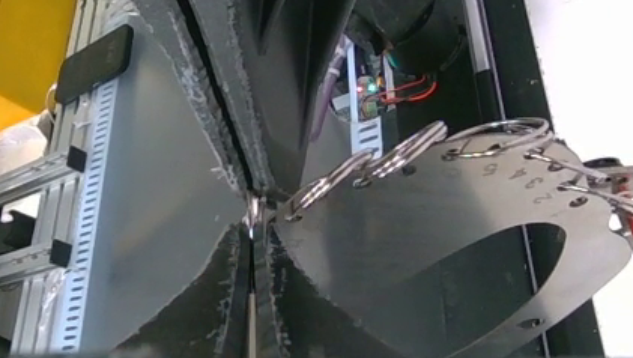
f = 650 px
Q1. Please report how much more distance separates the camera from the spot at column 41, row 127 than from the spot at column 14, row 220. [metres] Just the number.
A1. 1.623

Q2. Please report how much more distance separates the camera from the spot at column 489, row 279 than from the spot at column 301, row 23. [metres] Just the number.
A2. 0.304

Q3. Please report how much more distance separates the camera from the spot at column 59, row 29 than from the spot at column 170, row 137. [metres] Just the number.
A3. 1.888

Q4. Please determine how far apart the spot at column 170, row 137 and the spot at column 489, row 279 are. [metres] Just the number.
A4. 0.401

Q5. The spot at column 166, row 3: less than 0.2 metres from camera?
A5. Yes

